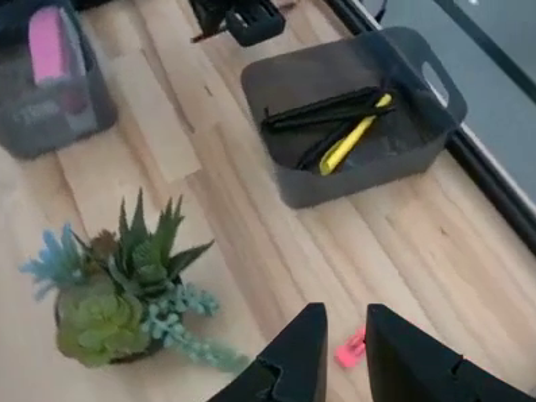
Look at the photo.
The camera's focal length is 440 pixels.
What is the depth gap between the gripper fingertips and the pink eraser at (349, 350), along the approach direction only? In cm, please. Answer in JSON. -> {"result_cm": 24.2}
Should the hand be moved left or right to match up with the pink eraser at (349, 350)? Answer in JSON. -> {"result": "right"}
